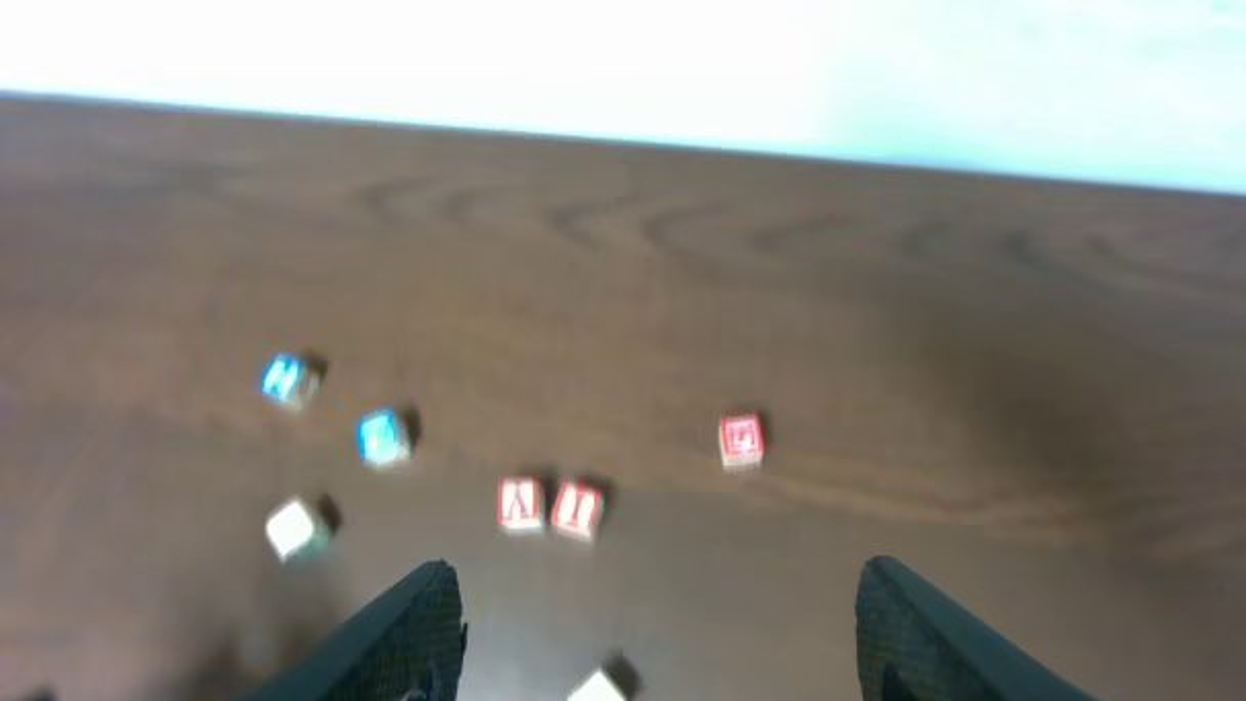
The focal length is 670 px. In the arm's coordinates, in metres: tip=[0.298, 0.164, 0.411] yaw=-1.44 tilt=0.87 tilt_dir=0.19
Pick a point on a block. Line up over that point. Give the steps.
Block: pixel (521, 501)
Where the gripper would land: (693, 667)
Error right in the picture ≈ -0.128 m
Error up in the picture ≈ 0.115 m
Picture right, in the arm's axes = (cos(yaw), sin(yaw)) = (cos(-1.44), sin(-1.44)) = (0.130, -0.991)
Picture up, in the arm's axes = (-sin(yaw), cos(yaw)) = (0.991, 0.130)
Move = error right × picture right + error up × picture up = -0.128 × (0.130, -0.991) + 0.115 × (0.991, 0.130) = (0.097, 0.142) m
Goal = tip + move = (0.298, 0.164) + (0.097, 0.142) = (0.395, 0.306) m
Distance to move = √(0.097² + 0.142²) = 0.172 m
Lined up before the move (within 0.02 m)? 0.172 ≥ 0.02, so no
